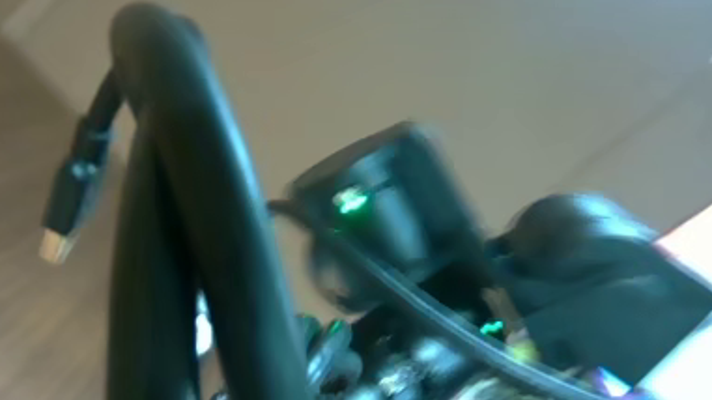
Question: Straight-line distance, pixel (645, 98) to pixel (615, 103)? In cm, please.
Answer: roughly 3.3cm

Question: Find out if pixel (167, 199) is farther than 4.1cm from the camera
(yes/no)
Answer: yes

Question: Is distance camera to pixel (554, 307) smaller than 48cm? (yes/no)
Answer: yes

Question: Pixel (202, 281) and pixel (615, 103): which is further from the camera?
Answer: pixel (615, 103)

